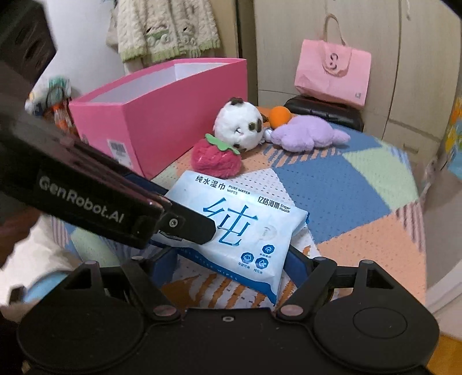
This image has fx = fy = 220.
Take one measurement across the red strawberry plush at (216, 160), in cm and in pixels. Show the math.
Physical size ≈ 6.4 cm
Edges: (193, 147), (238, 173)
Size in the image = √((238 − 193)² + (173 − 147)²) = 52 px
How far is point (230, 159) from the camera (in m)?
0.24
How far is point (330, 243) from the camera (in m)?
0.18
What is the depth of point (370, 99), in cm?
77.1
